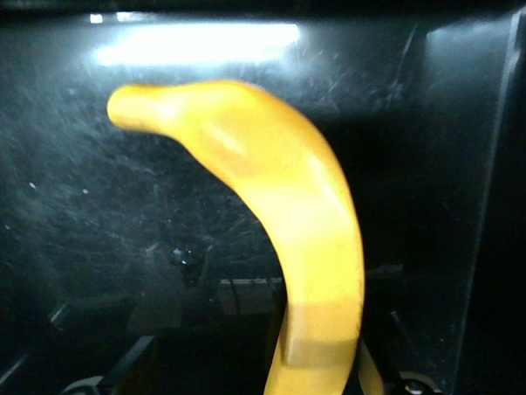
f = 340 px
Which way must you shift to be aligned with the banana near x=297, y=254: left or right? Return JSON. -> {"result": "right"}
